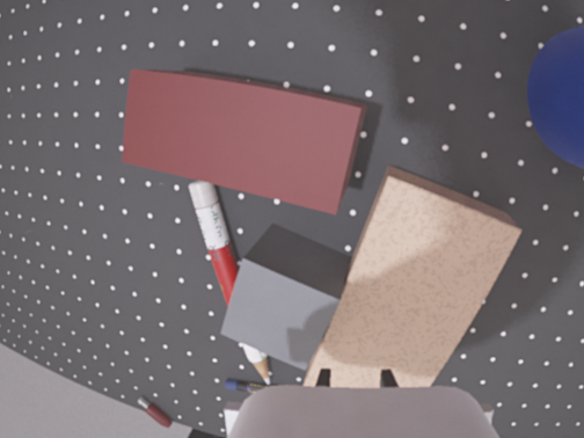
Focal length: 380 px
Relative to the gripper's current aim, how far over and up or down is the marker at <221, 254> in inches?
3.0 left; 2.0 up
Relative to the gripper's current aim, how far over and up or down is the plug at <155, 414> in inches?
6.9 left; 4.3 down
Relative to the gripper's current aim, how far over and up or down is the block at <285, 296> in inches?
1.3 left; 1.5 up
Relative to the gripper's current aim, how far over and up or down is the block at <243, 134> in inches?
1.9 left; 4.4 up
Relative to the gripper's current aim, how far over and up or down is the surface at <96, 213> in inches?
7.1 left; 2.9 up
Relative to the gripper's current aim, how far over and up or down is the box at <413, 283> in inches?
1.2 right; 1.6 up
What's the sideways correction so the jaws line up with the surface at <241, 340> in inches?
2.3 left
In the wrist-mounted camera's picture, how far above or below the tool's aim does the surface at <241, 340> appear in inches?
0.4 up
